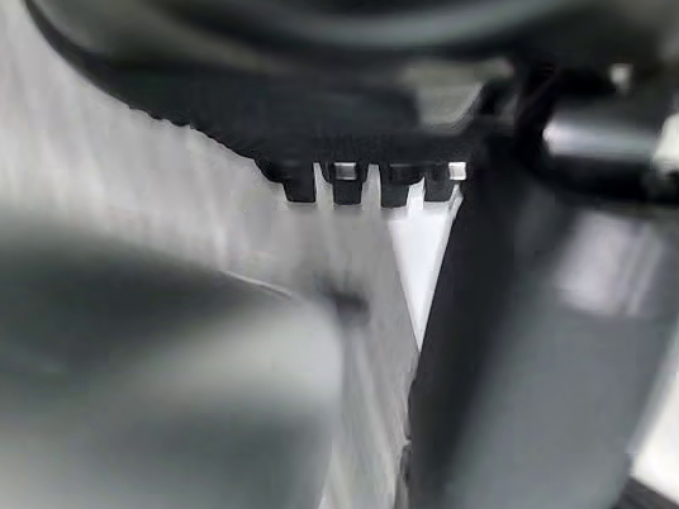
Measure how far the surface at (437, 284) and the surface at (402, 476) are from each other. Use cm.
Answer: Roughly 4.4 cm
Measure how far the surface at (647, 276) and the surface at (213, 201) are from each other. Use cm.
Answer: Roughly 63.7 cm
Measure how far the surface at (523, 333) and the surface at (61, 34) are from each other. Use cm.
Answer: Roughly 6.2 cm
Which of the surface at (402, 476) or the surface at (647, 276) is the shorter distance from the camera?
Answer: The surface at (647, 276)
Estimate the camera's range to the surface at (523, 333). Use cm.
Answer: Roughly 4.2 cm
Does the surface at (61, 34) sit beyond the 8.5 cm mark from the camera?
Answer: Nope
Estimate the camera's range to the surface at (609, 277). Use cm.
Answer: Roughly 3.6 cm
